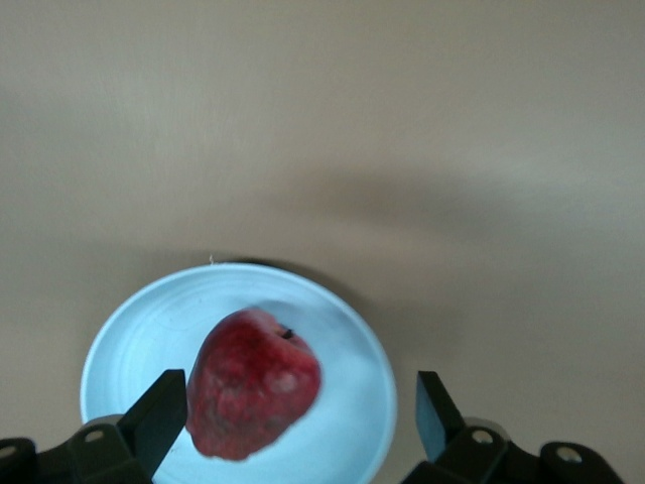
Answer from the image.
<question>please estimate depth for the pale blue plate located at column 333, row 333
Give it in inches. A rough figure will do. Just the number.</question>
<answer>10</answer>
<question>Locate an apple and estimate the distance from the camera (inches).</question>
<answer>column 252, row 384, 8 in</answer>
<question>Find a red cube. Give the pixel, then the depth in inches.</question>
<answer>Can't see any red cube.</answer>
